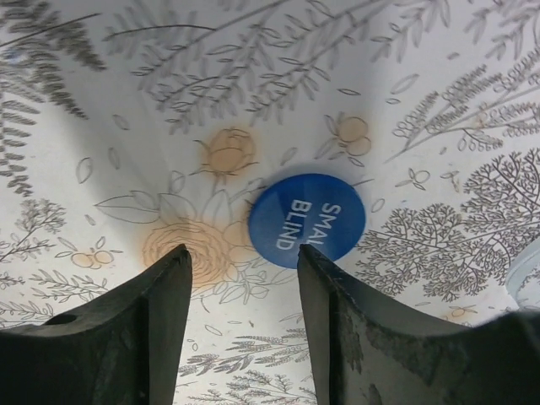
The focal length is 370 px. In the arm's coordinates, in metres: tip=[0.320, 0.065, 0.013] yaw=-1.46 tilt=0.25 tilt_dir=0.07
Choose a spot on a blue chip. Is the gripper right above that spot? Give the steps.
Blue chip: at (309, 210)
Going straight down, the gripper lands at: (244, 234)
Gap right in the picture ≈ 0.026 m
Gap up in the picture ≈ 0.015 m
Picture right, in the arm's axes = (cos(yaw), sin(yaw)) = (cos(-1.46), sin(-1.46)) = (0.111, -0.994)
Picture up, in the arm's axes = (-sin(yaw), cos(yaw)) = (0.994, 0.111)
Move = gap right × picture right + gap up × picture up = 0.026 × (0.111, -0.994) + 0.015 × (0.994, 0.111) = (0.018, -0.024) m
New position = tip + move = (0.320, 0.065) + (0.018, -0.024) = (0.338, 0.041) m
Length of the move = √(0.018² + (-0.024)²) = 0.030 m
Lined up (within 0.02 m)? 0.030 ≥ 0.02, so no
